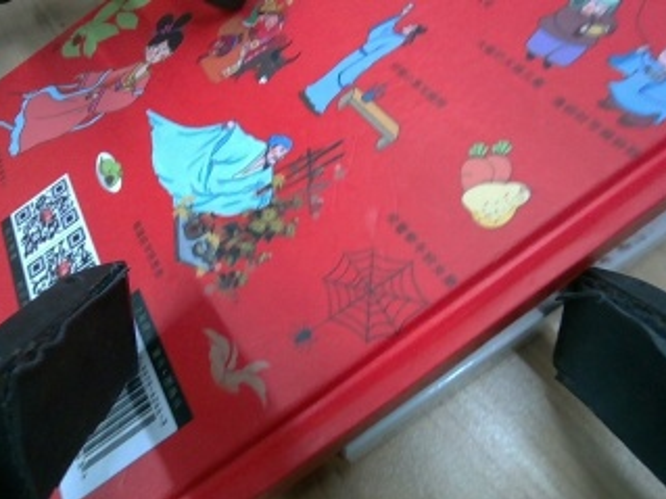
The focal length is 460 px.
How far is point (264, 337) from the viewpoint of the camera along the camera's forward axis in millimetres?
85

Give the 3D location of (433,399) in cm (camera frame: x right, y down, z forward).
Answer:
(2.4, 3.6, 10.9)

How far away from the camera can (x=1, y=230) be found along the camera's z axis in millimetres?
128

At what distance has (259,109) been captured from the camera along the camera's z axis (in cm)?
11.5

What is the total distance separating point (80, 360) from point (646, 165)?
0.11m

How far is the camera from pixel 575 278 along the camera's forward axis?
0.08 m

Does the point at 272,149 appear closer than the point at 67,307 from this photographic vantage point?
No

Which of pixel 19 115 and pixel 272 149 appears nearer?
pixel 272 149

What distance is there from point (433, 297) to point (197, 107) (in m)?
0.09

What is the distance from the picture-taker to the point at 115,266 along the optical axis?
0.08m

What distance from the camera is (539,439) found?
4.09 inches

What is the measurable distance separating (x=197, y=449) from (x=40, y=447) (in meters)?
0.03

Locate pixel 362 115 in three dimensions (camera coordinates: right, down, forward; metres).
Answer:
(0.006, -0.030, 0.102)

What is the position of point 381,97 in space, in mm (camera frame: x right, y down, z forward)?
(11, -34, 103)

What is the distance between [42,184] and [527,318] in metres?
0.14

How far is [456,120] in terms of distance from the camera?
9.6 centimetres

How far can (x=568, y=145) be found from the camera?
0.09 meters

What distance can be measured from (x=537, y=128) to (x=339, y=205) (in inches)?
1.64

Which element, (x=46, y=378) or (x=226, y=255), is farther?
(x=226, y=255)

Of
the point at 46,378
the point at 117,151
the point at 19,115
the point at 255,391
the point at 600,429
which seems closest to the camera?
the point at 46,378

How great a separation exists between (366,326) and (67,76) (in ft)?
0.49

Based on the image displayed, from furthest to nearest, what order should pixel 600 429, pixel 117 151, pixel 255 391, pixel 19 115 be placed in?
pixel 19 115
pixel 117 151
pixel 600 429
pixel 255 391

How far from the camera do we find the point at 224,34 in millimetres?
143
